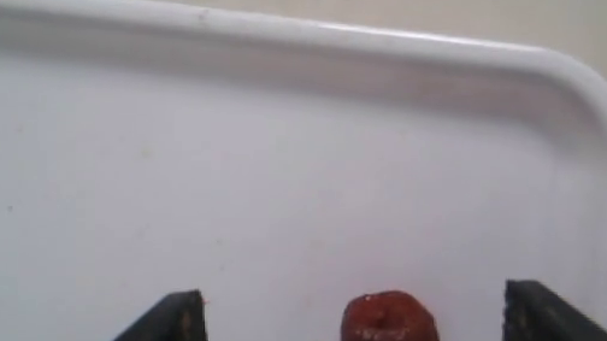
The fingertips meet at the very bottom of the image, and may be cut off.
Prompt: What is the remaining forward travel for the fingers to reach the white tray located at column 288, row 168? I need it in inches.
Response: 2.1 in

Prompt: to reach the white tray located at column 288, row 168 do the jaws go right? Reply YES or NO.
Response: NO

